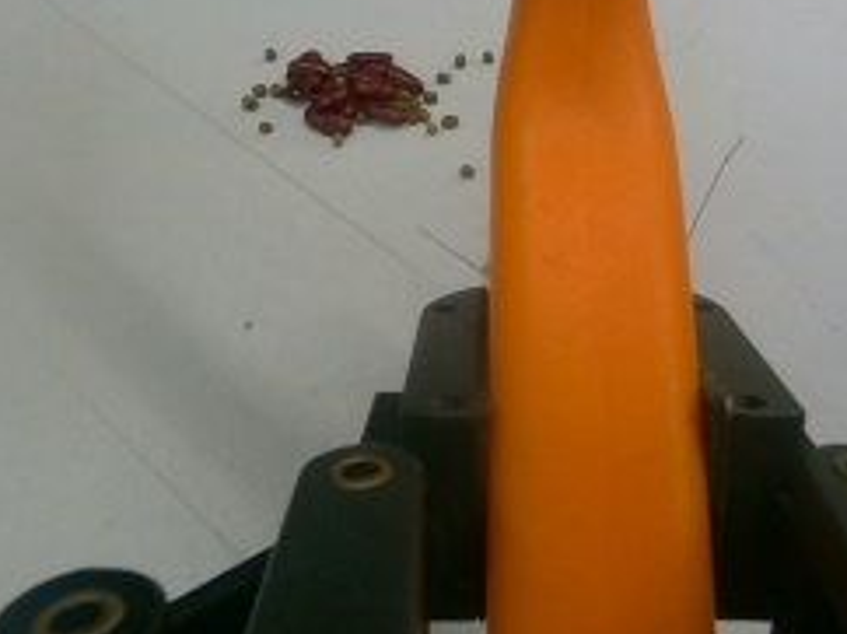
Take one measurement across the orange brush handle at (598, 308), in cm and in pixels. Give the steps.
Physical size: about 2.3 cm
Opposite edges: (491, 308), (691, 308)
Size in pixels = 691 - 491 = 200 px
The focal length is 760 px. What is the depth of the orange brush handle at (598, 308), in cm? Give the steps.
Distance = focal length * physical size / size in pixels = 760 * 2.3 / 200 = 8.7 cm
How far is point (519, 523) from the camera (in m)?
0.08
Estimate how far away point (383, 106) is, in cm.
27.2
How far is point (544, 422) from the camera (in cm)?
8.1
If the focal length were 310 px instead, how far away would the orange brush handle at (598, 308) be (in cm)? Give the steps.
Distance = focal length * physical size / size in pixels = 310 * 2.3 / 200 = 3.6 cm
